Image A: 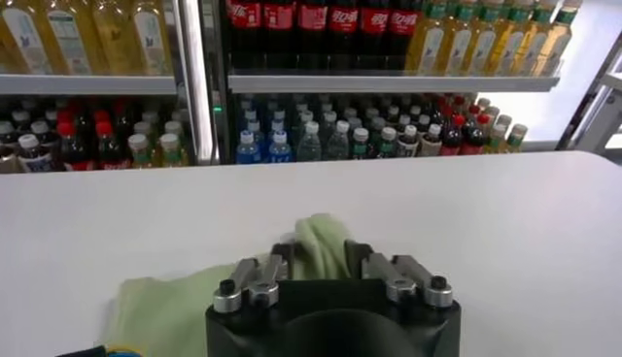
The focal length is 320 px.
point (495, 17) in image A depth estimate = 721 millimeters
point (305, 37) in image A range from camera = 643 millimeters
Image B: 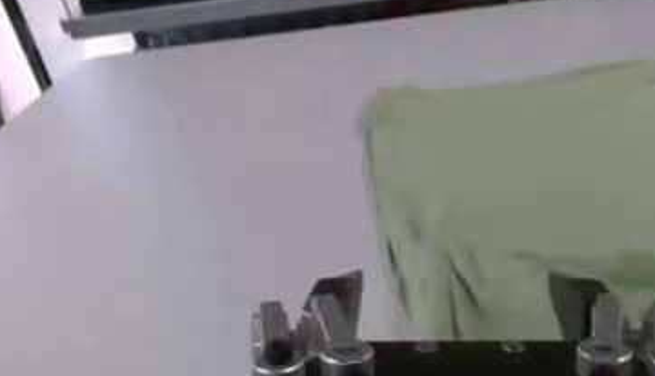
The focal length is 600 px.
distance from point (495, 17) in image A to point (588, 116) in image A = 352 millimeters
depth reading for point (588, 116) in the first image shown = 794 millimeters
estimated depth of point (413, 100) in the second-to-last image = 874 millimeters
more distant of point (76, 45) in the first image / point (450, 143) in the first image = point (450, 143) in the first image
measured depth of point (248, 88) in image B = 580 millimeters
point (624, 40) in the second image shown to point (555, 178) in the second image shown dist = 240 millimeters
